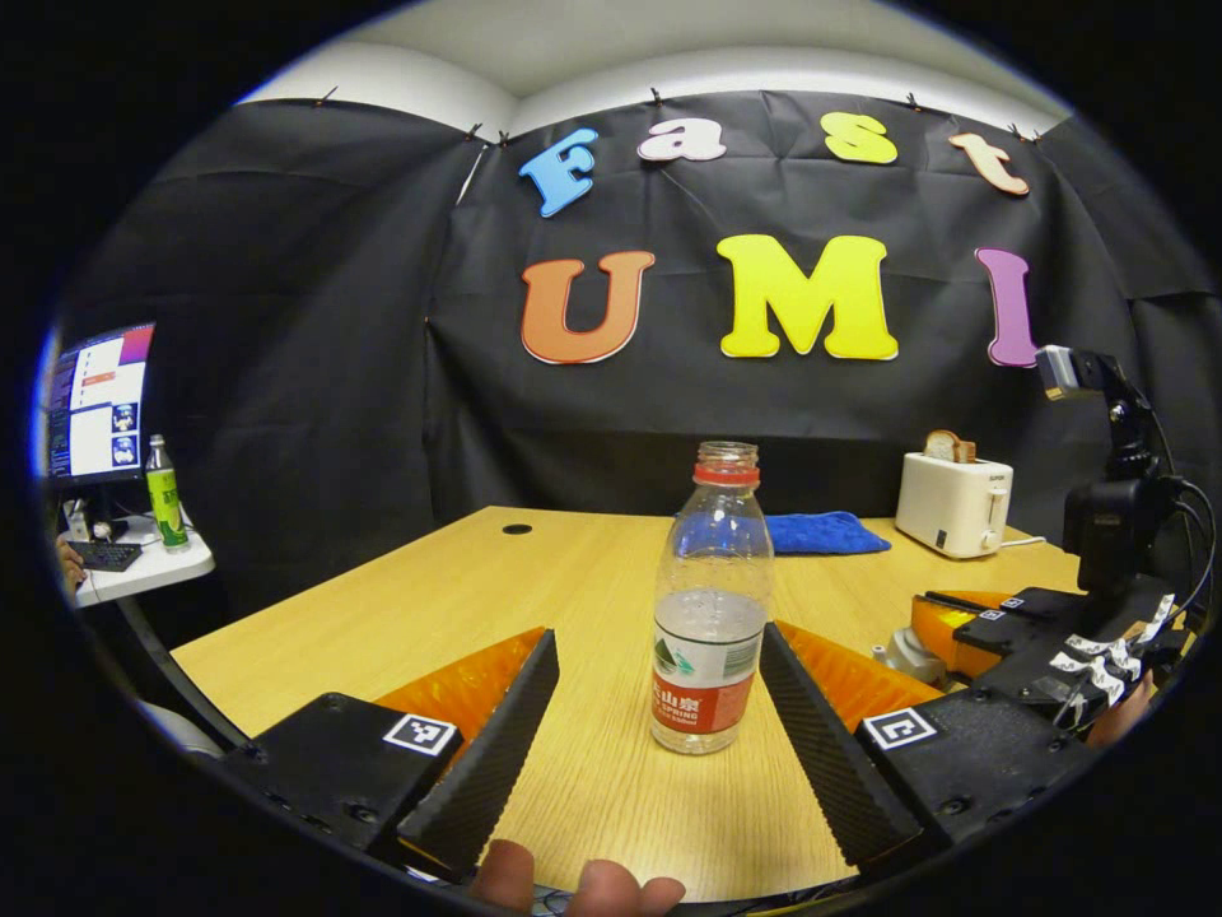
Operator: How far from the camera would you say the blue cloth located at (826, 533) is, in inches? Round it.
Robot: 24 in
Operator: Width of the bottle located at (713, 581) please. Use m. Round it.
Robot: 0.05 m
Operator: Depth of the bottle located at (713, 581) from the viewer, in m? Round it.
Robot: 0.17 m
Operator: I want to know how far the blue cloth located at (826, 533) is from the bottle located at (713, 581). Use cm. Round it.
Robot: 50 cm
